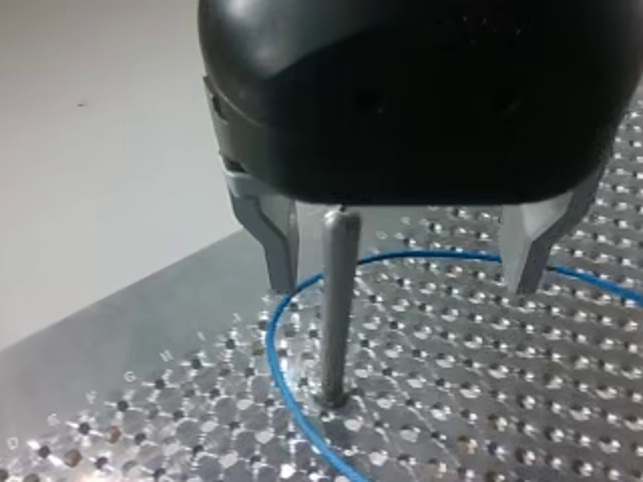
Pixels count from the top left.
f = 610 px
Q1. Distance from camera to the spot at (x=236, y=394): does it exceed 600 mm?
A1. no

Q2. Can you tell if the spot at (x=39, y=101) is closer to the camera than the spot at (x=49, y=223)?
A2. no

Q3. Tell me how far it is between the spot at (x=69, y=378) and the spot at (x=49, y=223). Answer in millimetres.
A3. Roughly 101 mm in a straight line.

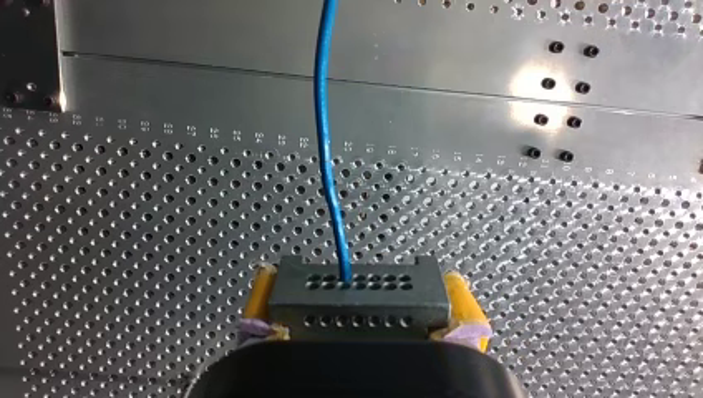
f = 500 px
Q4. Distance from camera to the spot at (x=121, y=101): does it exceed 700 mm?
A4. no

Q5. Can you tell if the spot at (x=37, y=97) is closer to the camera than the spot at (x=115, y=373)?
A5. yes

Q6. Tell me how far it is between the spot at (x=37, y=97) and the spot at (x=121, y=101). Answer in millimetres.
A6. Roughly 70 mm in a straight line.

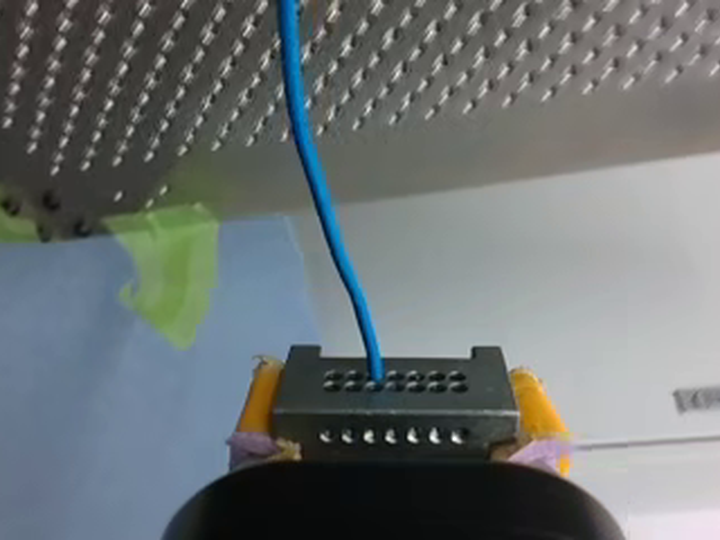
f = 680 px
Q7. Distance from camera to the spot at (x=606, y=255): does it exceed 1100 mm?
A7. no

Q8. Tell me how far it is between the spot at (x=361, y=140) and the spot at (x=268, y=77). Answer in millimetres.
A8. Roughly 62 mm in a straight line.

